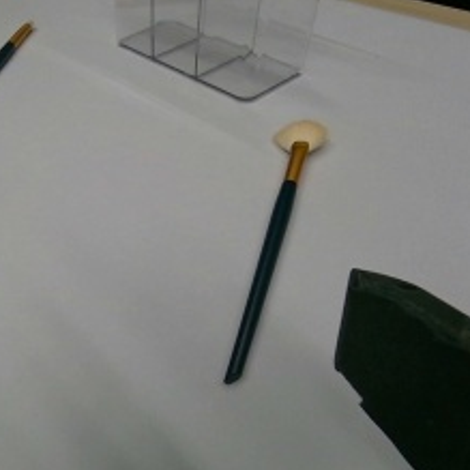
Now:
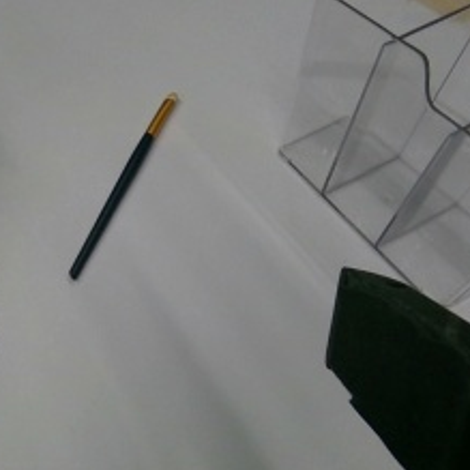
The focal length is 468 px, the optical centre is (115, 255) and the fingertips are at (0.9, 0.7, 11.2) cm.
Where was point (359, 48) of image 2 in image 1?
out of view
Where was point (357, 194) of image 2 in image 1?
[179, 55]
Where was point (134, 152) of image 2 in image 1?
out of view
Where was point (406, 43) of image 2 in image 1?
out of view
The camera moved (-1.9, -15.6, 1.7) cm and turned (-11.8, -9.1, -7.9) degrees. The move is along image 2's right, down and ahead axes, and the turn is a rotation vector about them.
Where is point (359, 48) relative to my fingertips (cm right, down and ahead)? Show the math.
Same point in image 1: out of view, so can't triangulate
Depth by eye ≈ 19.4 cm
Right of the camera = (x - centre x) · depth / focal length = (359 - 115) · 19.4 / 468 = 10.1 cm
Down from the camera = (y - centre y) · depth / focal length = (48 - 255) · 19.4 / 468 = -8.6 cm
From the fingertips = (right, down, depth) - fingertips = (10.1, -8.6, 19.4) - (0.9, 0.7, 11.2) = (9.2, -9.3, 8.2) cm
Between the fingers? no
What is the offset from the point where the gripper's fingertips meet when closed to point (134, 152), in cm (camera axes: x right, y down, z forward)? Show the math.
Same point in image 1: out of view, so can't triangulate
Depth by eye ≈ 29.7 cm
Right of the camera = (x - centre x) · depth / focal length = (134 - 115) · 29.7 / 468 = 1.2 cm
Down from the camera = (y - centre y) · depth / focal length = (152 - 255) · 29.7 / 468 = -6.5 cm
From the fingertips = (right, down, depth) - fingertips = (1.2, -6.5, 29.7) - (0.9, 0.7, 11.2) = (0.3, -7.2, 18.5) cm
Between the fingers? no
